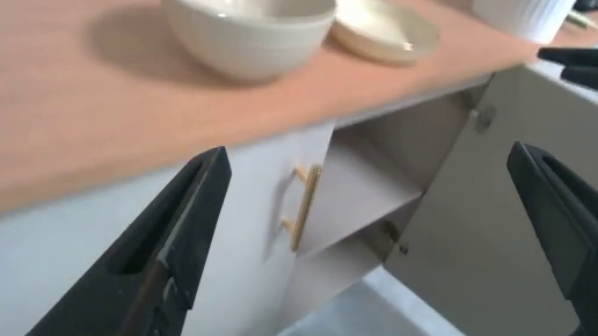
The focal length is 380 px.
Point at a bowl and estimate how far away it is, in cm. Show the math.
Location: (240, 37)
Edge pixels: (168, 21), (332, 21)
Size in the image = 332 - 168 = 164 px
Actual size ≈ 12.3 cm
Depth = focal length * actual size / size in the image = 380 * 12.3 / 164 = 28.5 cm
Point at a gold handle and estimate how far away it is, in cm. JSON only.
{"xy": [310, 176], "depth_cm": 40.6}
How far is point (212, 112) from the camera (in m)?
0.282
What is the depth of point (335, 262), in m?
1.025
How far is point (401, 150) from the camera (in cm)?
89.2
